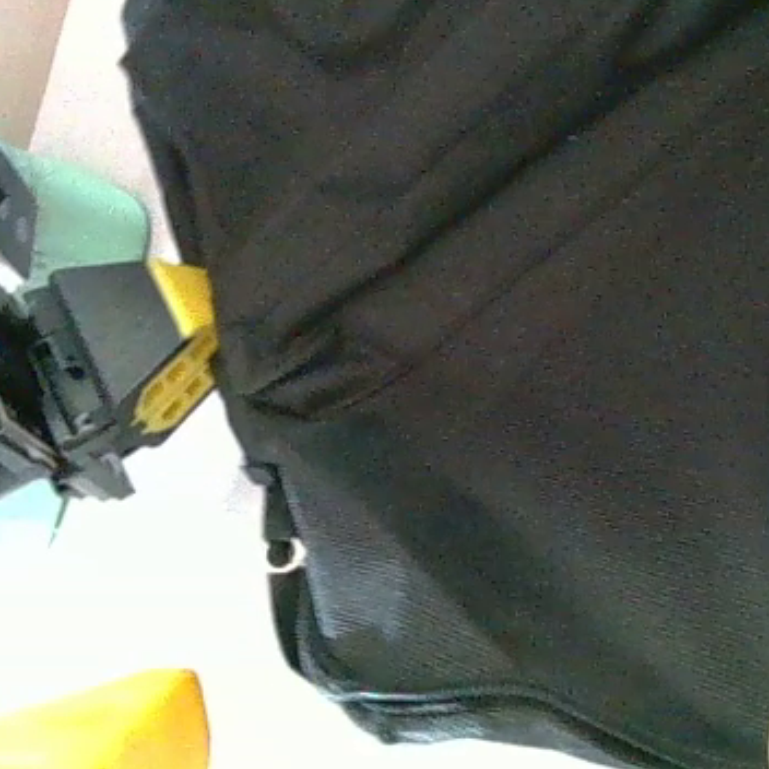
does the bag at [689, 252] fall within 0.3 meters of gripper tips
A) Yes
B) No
A
